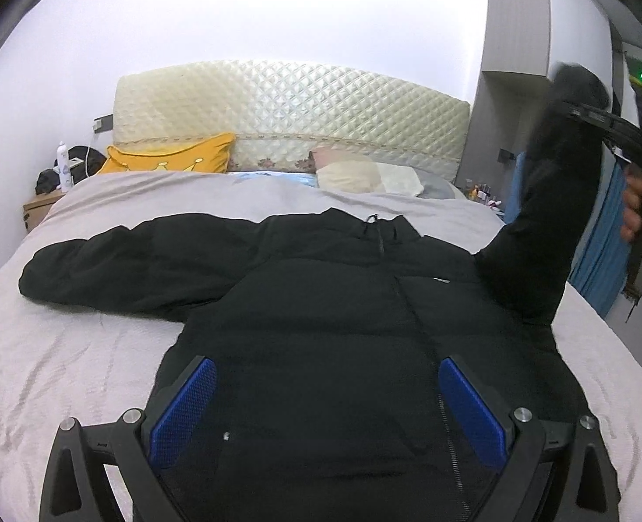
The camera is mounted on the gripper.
Operator: I need to know which of the spot at 195,301 and the spot at 270,63 is farther from the camera.
Robot: spot at 270,63
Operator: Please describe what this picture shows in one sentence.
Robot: A black padded jacket is spread out on a bed with one sleeve raised by a handheld gripper, while the blue-padded jaws of another gripper appear in the foreground.
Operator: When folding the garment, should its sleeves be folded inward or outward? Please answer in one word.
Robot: Inward
Operator: Are the camera and the black puffer jacket at 332,324 separated by more than 0.7 meters? (Y/N)
Robot: N.
Operator: Give the depth of the cream quilted headboard at 288,104 relative to the camera. (in m) A rough figure will do. Number only.
Robot: 1.02
Operator: how far past the small white chest logo at 442,280 is the yellow pillow at 170,159, depth-wise
(in m) A rough figure will do. Number only.
Robot: 0.45
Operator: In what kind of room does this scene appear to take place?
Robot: A bedroom
